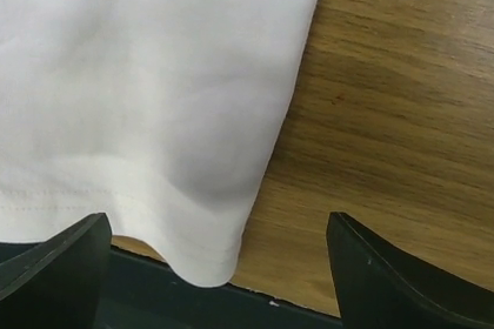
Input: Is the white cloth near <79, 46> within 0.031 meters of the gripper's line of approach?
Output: nope
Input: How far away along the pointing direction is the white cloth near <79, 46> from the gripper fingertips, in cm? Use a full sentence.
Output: Projected onto the approach axis, the distance from the fingertips to the white cloth near <79, 46> comes to 5 centimeters.
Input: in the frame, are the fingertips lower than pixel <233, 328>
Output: Nope.
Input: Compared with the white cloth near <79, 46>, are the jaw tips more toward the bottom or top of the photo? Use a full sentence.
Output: The jaw tips are nearer the bottom of the photo than the white cloth near <79, 46>.
